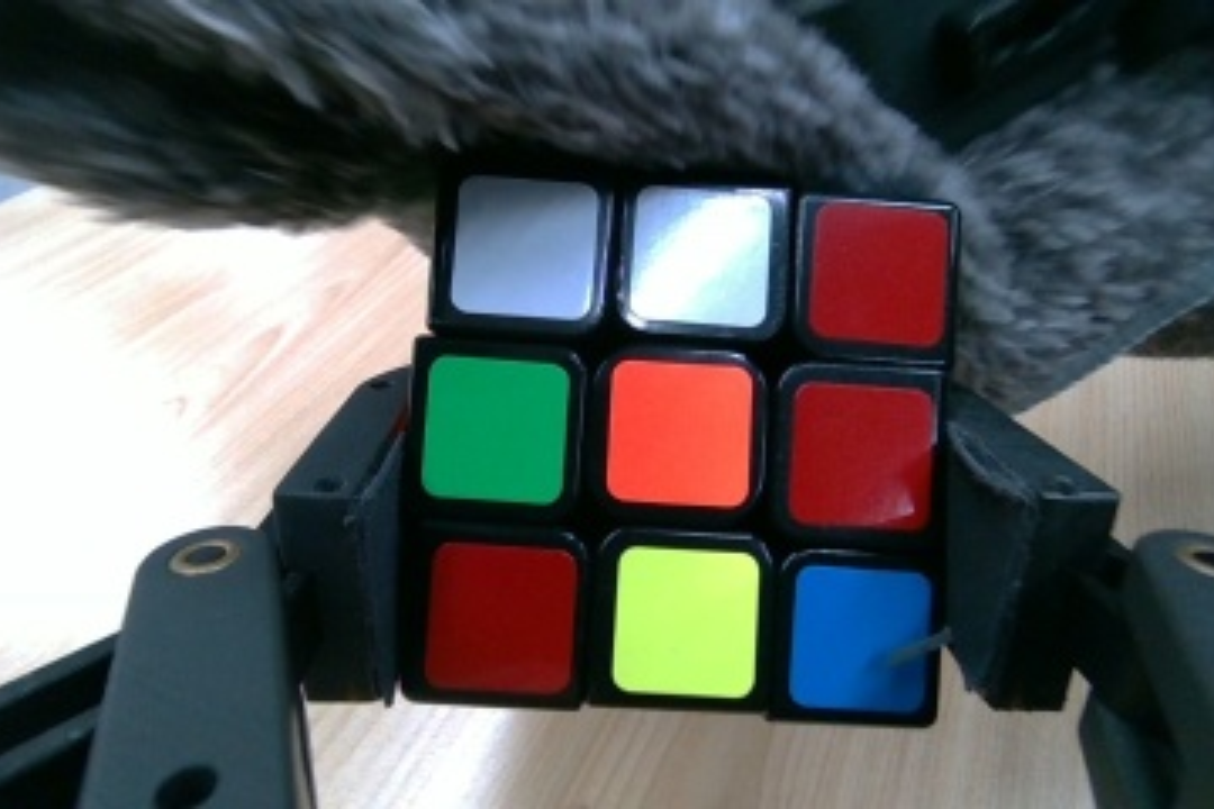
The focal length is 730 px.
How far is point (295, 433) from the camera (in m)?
0.256
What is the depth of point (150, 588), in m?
0.067
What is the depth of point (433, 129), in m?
0.094
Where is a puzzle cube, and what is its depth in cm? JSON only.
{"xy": [686, 453], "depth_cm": 8.7}
